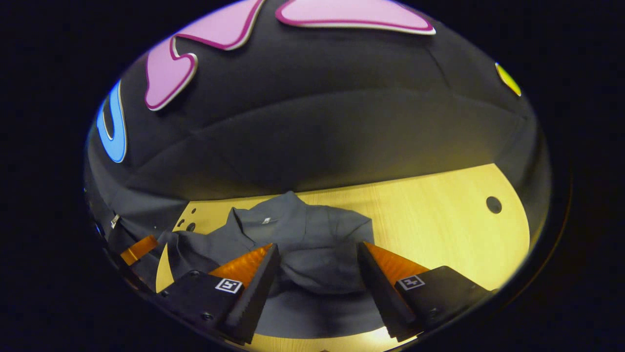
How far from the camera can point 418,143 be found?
20.6 cm

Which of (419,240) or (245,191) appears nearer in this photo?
(419,240)

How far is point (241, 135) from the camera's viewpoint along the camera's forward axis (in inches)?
7.58

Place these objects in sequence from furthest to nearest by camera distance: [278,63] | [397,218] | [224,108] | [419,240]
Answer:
1. [397,218]
2. [419,240]
3. [224,108]
4. [278,63]

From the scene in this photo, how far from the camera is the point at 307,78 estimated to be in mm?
126

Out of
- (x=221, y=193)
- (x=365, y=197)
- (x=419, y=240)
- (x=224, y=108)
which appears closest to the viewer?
(x=224, y=108)

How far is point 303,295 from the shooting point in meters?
0.179

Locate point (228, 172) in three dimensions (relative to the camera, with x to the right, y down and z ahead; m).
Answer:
(-0.170, -0.016, 0.280)

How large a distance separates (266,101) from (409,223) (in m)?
0.305

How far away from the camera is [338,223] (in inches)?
10.77

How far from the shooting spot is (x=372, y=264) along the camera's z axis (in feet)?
0.329

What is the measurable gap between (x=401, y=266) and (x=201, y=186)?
444 millimetres

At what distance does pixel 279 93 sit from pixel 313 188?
249mm

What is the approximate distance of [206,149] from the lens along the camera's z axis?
212mm

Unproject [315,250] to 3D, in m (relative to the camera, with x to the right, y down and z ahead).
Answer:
(0.003, 0.136, 0.242)

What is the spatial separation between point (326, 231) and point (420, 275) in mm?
213

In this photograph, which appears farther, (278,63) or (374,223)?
(374,223)

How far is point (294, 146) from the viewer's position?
0.723 ft

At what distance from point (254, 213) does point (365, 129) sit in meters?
0.316

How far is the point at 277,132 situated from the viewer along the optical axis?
7.61 inches

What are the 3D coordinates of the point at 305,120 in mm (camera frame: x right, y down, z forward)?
(-10, -81, 177)

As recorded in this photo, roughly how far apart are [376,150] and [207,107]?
0.818 feet

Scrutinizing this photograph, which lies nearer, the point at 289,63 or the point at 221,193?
the point at 289,63
